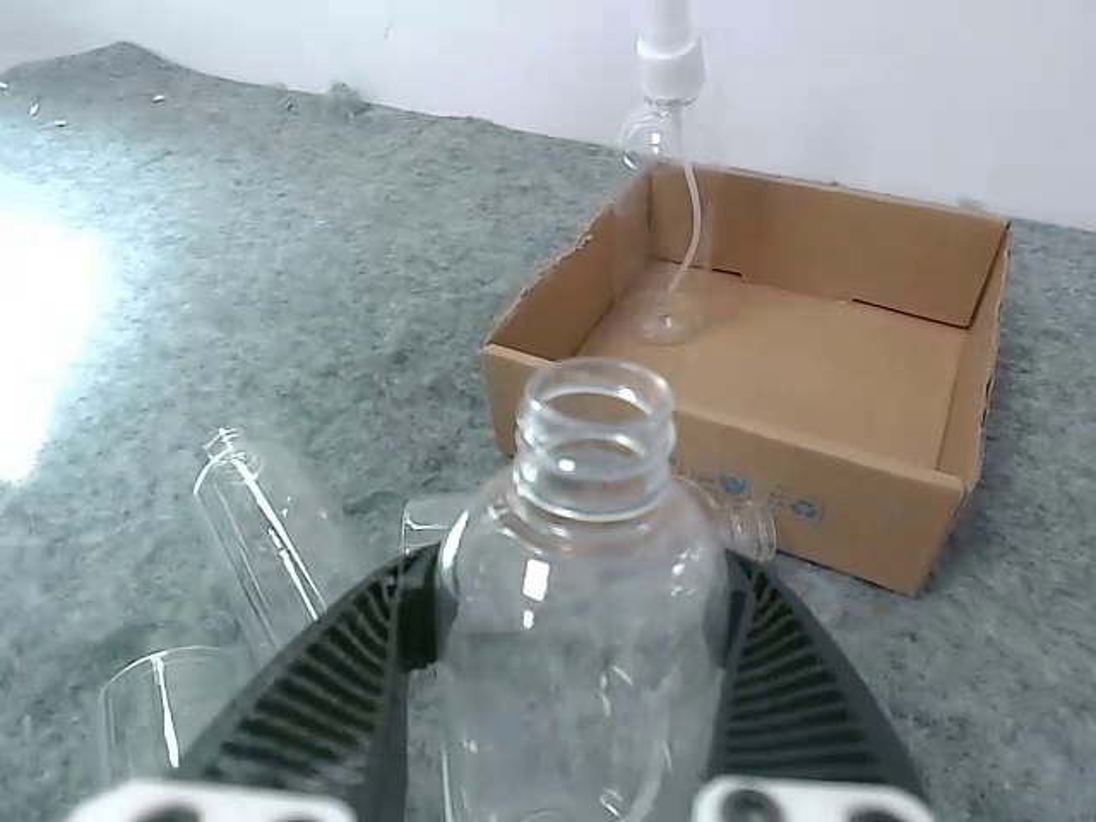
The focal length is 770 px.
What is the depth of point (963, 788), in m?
0.220
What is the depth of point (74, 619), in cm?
26.3
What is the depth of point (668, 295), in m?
0.363
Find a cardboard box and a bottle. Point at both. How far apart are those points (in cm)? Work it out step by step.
Cardboard box: pixel (831, 389), depth ≈ 32.6 cm
Bottle: pixel (584, 577), depth ≈ 11.0 cm
Gap in the image plane ≈ 11.5 cm
Depth gap = 32.6 - 11.0 = 21.6 cm
Straight-line distance = sqrt(gap in the image plane^2 + depth gap^2) = sqrt(11.5^2 + 21.6^2) = 24.5 cm
